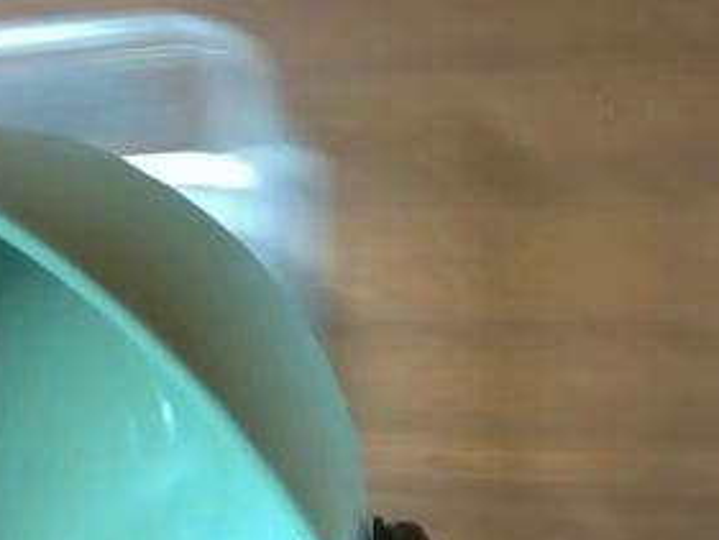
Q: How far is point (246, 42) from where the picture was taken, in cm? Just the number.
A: 35.2
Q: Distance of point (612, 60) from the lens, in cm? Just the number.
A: 30.8
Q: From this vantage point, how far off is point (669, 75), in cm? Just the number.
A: 30.1
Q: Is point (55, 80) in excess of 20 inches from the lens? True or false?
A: False.
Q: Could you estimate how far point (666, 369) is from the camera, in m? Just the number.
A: 0.287
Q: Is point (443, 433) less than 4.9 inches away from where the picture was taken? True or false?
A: False.
